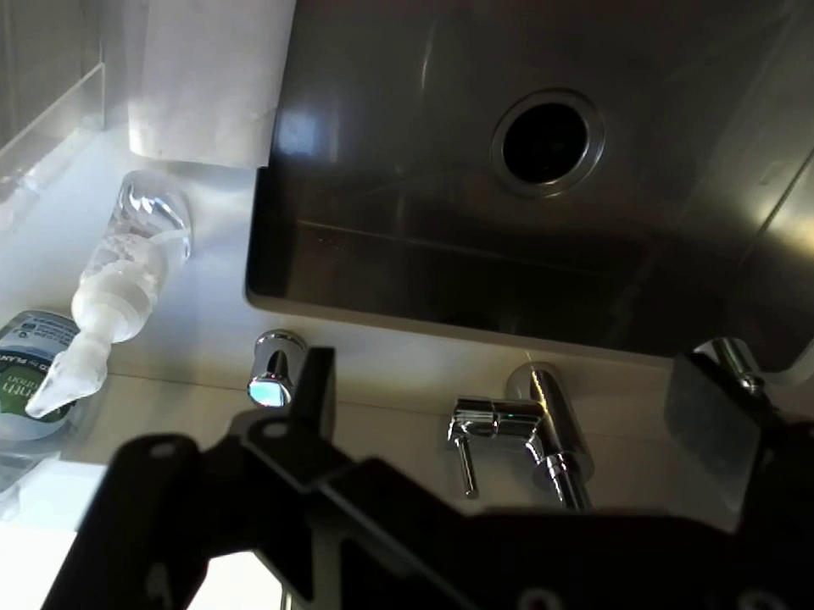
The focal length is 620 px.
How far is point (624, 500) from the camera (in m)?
0.598
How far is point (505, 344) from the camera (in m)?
0.577
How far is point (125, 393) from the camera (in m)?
0.556
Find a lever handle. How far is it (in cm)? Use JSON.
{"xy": [459, 439], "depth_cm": 52.4}
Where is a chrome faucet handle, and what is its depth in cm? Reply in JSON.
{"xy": [279, 346], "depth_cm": 54.1}
